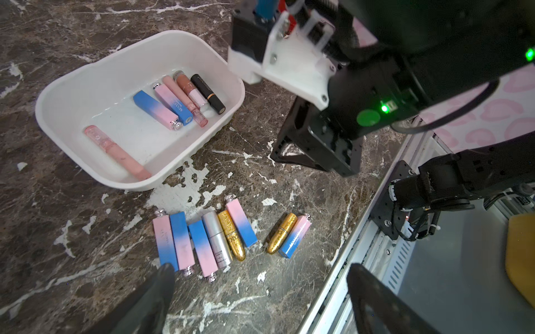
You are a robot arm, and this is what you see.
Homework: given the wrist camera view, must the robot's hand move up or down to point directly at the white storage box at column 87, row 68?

up

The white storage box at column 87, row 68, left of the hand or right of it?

left

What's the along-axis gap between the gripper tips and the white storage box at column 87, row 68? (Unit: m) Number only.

0.204

